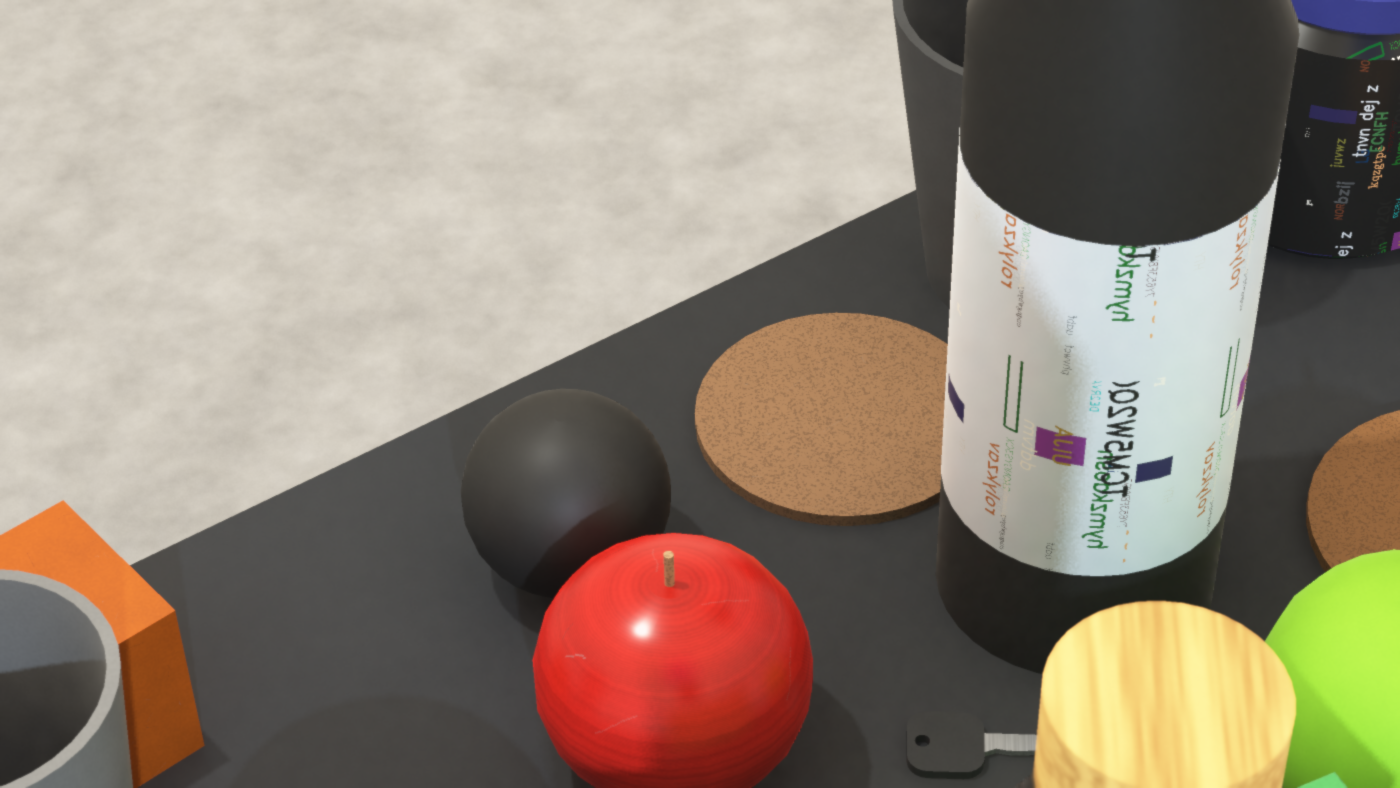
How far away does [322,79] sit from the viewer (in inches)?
94.53

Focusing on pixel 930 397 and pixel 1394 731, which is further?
pixel 930 397

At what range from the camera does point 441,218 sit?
226.2cm

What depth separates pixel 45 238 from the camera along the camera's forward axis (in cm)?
225.4

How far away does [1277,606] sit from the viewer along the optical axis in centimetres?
76.5

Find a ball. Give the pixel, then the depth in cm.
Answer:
[561,486], 73.3 cm

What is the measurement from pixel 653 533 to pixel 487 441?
0.050 meters

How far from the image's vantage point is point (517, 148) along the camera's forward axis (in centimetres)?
232.7

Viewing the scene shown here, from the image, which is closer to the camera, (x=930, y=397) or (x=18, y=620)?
(x=18, y=620)

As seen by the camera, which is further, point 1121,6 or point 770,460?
point 770,460

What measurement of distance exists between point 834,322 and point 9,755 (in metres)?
0.295

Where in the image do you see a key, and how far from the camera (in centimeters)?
(957, 745), 72.8 centimeters

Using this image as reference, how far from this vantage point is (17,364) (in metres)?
2.145

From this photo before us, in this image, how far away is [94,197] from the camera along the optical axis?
229.1cm

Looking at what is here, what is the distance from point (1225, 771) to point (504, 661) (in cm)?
44.4

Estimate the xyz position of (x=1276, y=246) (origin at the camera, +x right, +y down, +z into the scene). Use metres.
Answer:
(0.177, -0.045, 0.866)

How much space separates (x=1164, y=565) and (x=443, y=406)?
1414mm

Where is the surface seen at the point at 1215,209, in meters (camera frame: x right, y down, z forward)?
(0.118, -0.042, 0.643)

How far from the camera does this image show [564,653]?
687 millimetres
